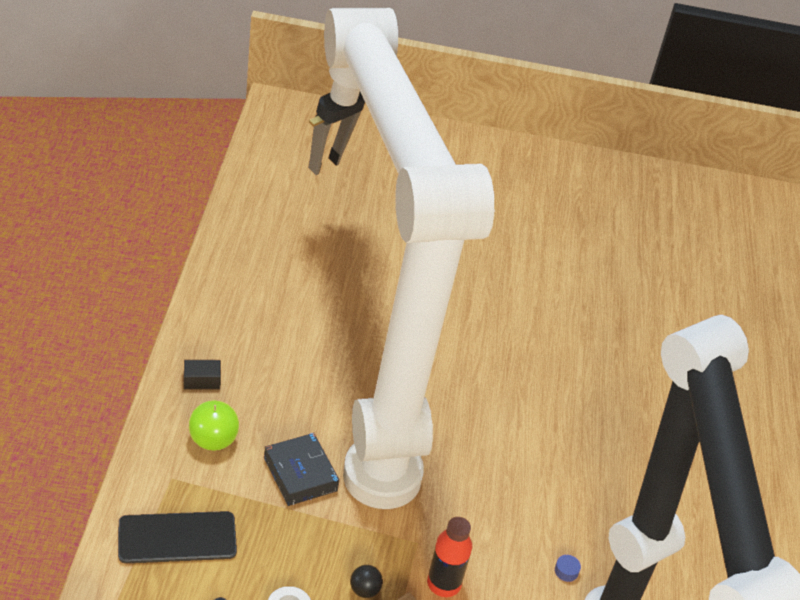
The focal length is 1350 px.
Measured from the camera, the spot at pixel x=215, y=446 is 186cm away.
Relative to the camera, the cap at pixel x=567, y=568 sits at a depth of 181cm.
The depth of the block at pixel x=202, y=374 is 195cm.
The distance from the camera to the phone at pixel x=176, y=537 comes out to 177cm.
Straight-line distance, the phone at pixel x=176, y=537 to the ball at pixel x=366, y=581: 26cm.
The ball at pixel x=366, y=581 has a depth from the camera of 172cm.
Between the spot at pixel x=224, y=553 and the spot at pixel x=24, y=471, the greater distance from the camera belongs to the spot at pixel x=24, y=471.
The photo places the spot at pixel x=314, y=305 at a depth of 213cm.
